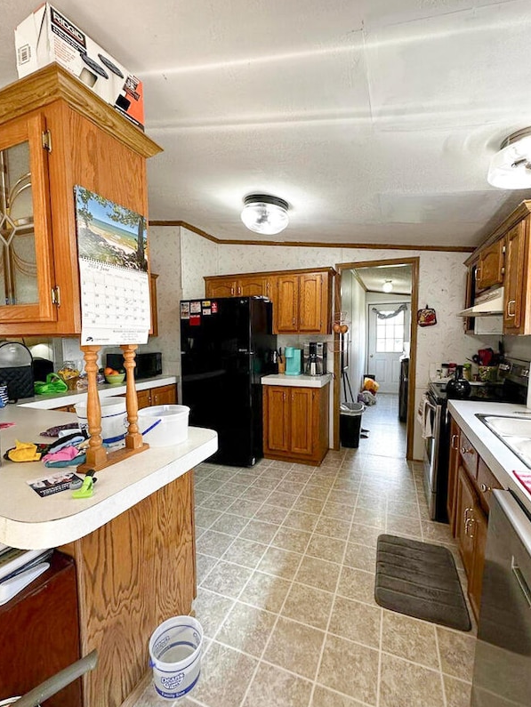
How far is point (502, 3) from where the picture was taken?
3.12ft

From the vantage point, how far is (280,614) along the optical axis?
5.27ft

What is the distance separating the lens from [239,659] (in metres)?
1.37

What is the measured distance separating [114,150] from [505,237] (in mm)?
2316

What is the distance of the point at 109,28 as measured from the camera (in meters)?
1.13

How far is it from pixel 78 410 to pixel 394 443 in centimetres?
394

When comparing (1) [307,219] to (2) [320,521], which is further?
(1) [307,219]

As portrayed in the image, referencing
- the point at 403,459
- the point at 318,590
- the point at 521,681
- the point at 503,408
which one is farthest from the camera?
the point at 403,459

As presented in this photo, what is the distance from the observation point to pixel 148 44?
1197 mm

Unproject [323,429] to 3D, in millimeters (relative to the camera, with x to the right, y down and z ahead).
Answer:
(669, 890, 3701)

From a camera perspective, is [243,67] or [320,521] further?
[320,521]

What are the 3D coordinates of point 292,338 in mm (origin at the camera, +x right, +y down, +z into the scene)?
(344, -187, 4150)

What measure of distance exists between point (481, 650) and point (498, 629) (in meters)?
0.21

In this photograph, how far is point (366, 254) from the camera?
3752 mm

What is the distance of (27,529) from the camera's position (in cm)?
78

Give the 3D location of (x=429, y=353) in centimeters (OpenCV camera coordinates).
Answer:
(180, 1, 356)

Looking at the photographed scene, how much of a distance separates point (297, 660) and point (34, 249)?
6.30ft

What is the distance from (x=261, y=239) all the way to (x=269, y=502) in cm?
298

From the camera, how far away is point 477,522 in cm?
159

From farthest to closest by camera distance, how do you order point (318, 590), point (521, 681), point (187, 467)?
point (318, 590) → point (187, 467) → point (521, 681)

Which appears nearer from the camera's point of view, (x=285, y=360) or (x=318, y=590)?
(x=318, y=590)

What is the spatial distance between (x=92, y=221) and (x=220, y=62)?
82cm

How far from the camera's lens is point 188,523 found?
1.50 meters
